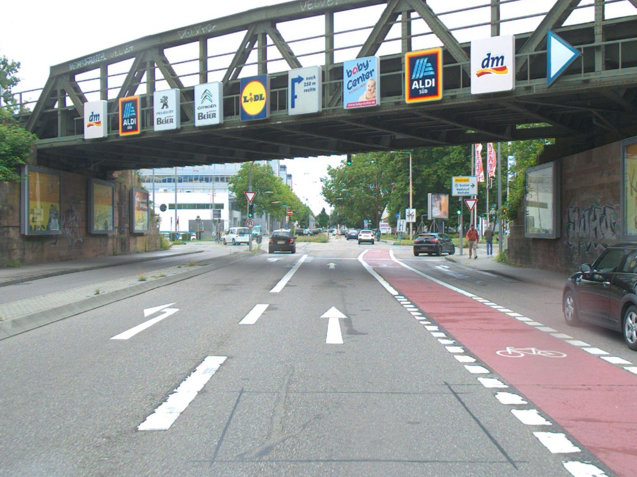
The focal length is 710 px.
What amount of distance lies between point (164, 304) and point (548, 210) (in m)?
17.6

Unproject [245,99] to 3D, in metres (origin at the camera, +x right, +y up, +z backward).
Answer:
(-2.57, 4.69, -25.09)

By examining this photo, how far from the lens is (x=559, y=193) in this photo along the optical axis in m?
26.3

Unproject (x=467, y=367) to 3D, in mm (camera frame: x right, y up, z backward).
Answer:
(1717, -1417, -8092)

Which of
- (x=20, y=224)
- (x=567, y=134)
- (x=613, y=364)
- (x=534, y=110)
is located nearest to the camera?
(x=613, y=364)

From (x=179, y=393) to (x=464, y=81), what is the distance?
55.8ft

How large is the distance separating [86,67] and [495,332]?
24.8 meters

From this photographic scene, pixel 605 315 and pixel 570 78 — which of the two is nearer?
pixel 605 315

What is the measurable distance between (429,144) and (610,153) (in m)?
10.3

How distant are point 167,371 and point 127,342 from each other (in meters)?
2.16

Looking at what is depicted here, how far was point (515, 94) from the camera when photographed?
768 inches

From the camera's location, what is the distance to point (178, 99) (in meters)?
27.0

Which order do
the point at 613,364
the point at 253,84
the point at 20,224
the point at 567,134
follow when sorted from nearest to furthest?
1. the point at 613,364
2. the point at 253,84
3. the point at 567,134
4. the point at 20,224

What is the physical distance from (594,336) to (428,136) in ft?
63.7

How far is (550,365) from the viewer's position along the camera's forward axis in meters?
8.32

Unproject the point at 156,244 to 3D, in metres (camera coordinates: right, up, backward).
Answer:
(-12.11, -0.42, -53.31)

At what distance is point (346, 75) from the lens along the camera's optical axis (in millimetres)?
22456

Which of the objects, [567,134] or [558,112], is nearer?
[558,112]

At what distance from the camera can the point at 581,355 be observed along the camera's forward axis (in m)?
8.98

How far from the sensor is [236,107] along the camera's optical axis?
88.6 feet

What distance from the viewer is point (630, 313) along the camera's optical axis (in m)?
9.55

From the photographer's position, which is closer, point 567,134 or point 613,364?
point 613,364

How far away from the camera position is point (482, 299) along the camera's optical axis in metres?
16.5
